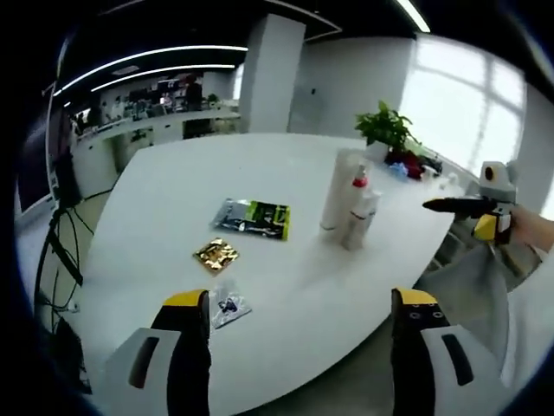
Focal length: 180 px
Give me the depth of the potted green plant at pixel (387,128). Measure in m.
0.907m
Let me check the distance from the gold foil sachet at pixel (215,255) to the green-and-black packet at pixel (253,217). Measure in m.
0.125m
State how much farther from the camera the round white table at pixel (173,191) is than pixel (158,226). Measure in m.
0.117m
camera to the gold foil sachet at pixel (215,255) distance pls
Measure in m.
0.293m
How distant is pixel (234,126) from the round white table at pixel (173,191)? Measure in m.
2.917m
